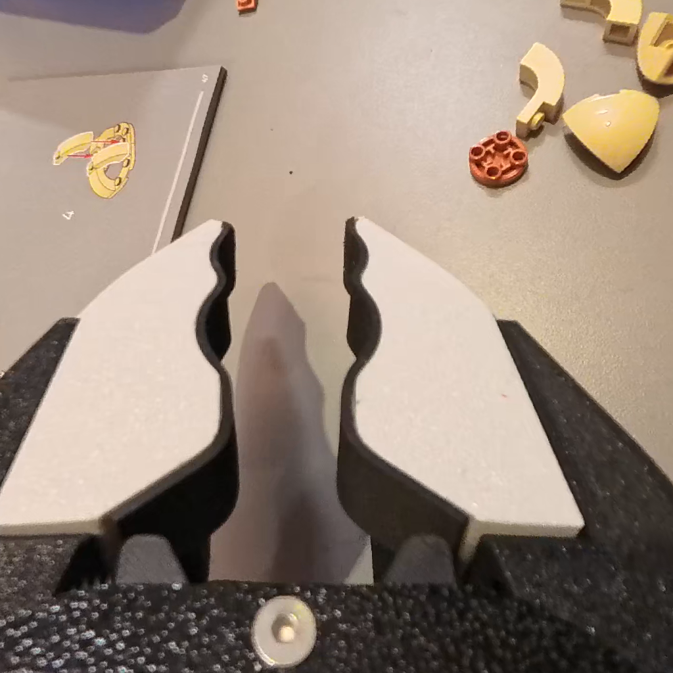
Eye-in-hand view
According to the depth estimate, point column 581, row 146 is 15 centimetres from the camera.
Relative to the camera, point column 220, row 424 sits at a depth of 7 centimetres.
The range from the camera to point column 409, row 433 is 8 centimetres.
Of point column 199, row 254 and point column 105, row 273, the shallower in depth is point column 199, row 254.
